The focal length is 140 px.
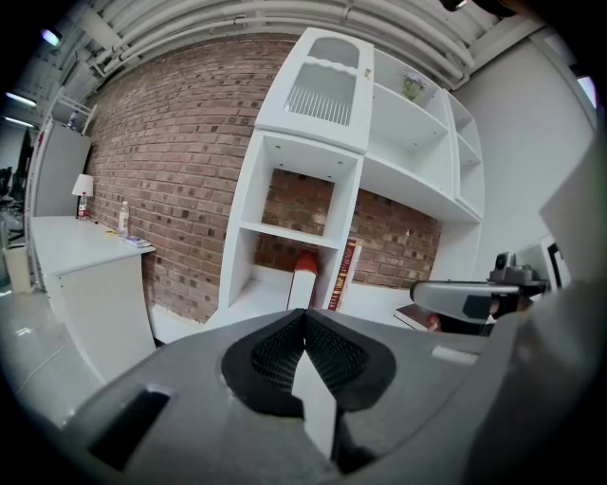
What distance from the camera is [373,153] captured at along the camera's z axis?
58.3 cm

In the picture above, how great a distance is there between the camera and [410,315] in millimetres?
477

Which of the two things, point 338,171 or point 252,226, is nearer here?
point 252,226

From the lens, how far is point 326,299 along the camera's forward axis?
36.7 cm

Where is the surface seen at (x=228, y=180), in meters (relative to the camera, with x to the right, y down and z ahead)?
(-0.360, -0.281, 0.600)

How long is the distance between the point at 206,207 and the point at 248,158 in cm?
44.3

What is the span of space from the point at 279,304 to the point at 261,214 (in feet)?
1.08

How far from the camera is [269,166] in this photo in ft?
1.50

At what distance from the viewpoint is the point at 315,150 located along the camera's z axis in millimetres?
345

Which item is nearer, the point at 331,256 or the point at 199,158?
the point at 331,256

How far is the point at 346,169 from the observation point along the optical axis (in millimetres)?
410

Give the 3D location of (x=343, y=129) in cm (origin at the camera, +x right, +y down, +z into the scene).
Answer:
(10.2, -28.6, 30.8)

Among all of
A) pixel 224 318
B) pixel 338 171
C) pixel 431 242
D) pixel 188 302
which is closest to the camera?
pixel 224 318

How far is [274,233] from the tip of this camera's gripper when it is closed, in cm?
25.5

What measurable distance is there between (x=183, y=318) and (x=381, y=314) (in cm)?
106.6

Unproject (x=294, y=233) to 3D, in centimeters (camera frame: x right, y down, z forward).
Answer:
(-2.4, -1.6, 34.6)

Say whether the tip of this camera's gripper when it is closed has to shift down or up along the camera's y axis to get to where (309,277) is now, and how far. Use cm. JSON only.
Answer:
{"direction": "down", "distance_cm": 2.9}

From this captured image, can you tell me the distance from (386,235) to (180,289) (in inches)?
45.88

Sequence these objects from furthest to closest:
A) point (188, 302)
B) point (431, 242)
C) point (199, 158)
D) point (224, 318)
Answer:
point (431, 242) → point (188, 302) → point (199, 158) → point (224, 318)

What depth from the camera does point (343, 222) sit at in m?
0.36

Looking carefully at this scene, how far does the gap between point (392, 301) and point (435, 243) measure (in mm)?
501

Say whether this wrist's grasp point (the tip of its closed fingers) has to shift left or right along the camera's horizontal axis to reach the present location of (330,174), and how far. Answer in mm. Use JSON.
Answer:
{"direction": "right", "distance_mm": 87}

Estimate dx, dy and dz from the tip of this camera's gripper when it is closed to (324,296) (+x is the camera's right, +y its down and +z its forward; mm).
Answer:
(48, 101, 264)

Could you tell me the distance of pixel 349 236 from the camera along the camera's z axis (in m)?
0.67

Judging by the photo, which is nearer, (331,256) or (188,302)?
(331,256)

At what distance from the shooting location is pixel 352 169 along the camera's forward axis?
0.37 meters

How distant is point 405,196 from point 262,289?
69.5 cm
